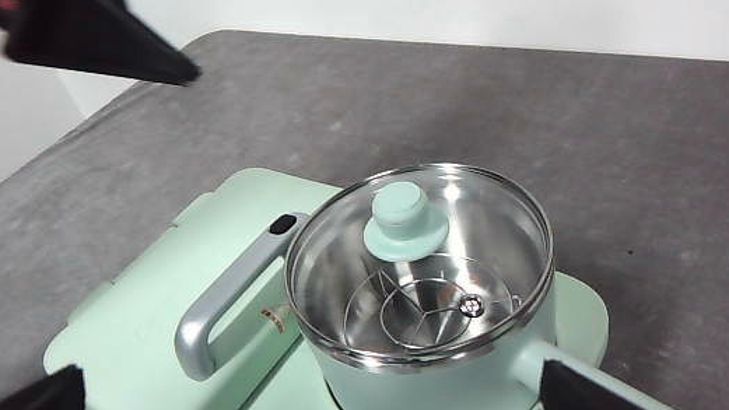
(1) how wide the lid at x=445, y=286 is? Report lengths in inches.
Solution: 6.0 inches
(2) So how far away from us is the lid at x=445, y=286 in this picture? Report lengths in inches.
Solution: 14.8 inches
